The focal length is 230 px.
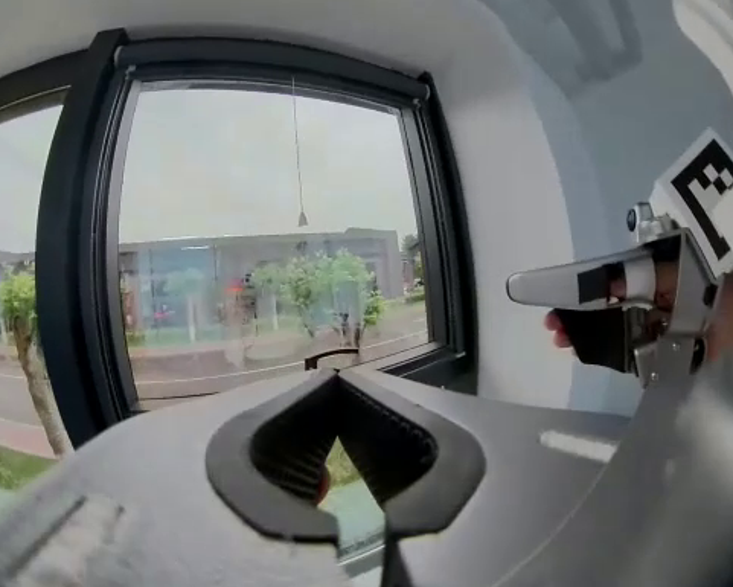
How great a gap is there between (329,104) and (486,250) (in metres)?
0.559

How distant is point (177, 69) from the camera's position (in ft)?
0.816

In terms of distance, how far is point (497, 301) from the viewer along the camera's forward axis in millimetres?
573

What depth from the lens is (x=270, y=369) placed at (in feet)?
1.500

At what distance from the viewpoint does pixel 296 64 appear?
0.369 metres

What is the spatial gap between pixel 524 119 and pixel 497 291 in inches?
16.40

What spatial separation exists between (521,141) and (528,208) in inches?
6.09

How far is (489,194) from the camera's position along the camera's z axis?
0.524 metres

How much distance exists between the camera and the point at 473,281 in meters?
0.613

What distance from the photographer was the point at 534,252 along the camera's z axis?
1.539ft

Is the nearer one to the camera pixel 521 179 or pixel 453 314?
pixel 521 179

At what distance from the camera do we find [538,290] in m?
0.150

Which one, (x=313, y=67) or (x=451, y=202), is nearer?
(x=313, y=67)

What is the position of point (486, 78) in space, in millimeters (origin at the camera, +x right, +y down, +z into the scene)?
(335, -527, 414)

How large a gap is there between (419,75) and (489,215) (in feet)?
1.690

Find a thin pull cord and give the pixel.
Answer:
(299, 202)

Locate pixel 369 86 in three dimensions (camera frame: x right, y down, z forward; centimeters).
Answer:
(2.8, -56.2, 48.4)
